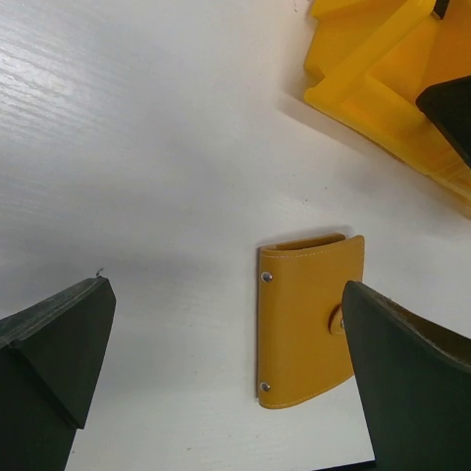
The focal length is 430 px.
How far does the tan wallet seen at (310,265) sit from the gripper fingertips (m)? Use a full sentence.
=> The Euclidean distance from the gripper fingertips to the tan wallet seen at (310,265) is 0.114 m.
